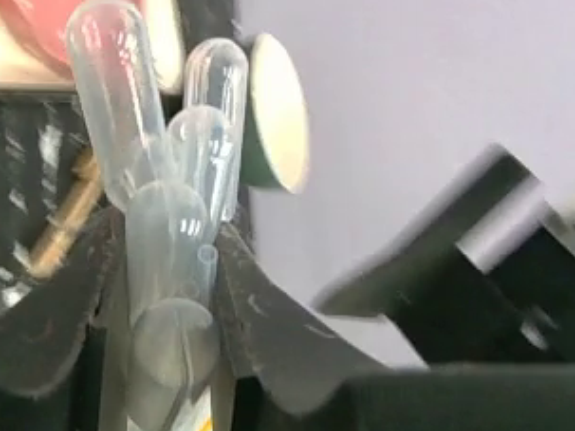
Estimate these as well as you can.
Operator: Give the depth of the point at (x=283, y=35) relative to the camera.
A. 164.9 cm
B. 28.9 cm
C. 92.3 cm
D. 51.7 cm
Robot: C. 92.3 cm
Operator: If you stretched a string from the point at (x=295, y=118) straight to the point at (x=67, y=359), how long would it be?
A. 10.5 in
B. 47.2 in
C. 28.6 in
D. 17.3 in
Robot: C. 28.6 in
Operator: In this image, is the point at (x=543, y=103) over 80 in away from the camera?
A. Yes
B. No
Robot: B. No
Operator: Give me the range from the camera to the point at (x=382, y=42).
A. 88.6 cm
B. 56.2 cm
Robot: A. 88.6 cm
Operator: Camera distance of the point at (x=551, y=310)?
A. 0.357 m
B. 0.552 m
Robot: A. 0.357 m
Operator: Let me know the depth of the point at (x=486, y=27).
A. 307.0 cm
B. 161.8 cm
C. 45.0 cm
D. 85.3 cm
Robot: D. 85.3 cm
